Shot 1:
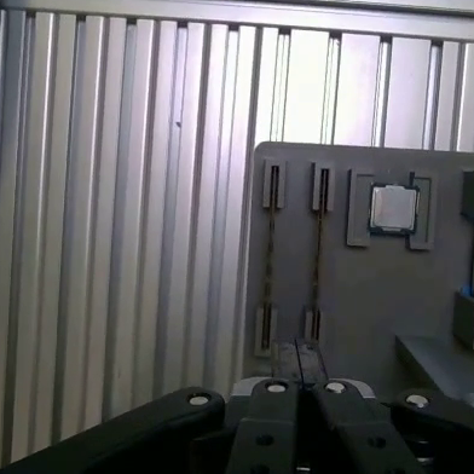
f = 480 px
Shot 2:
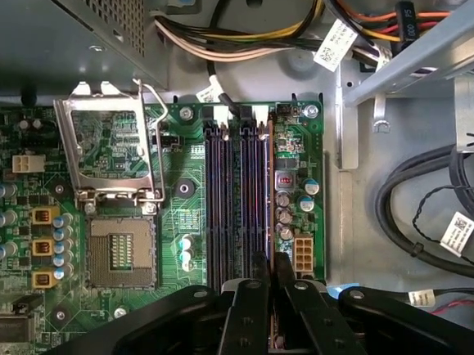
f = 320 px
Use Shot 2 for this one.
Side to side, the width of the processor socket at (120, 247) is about 3.9 cm.
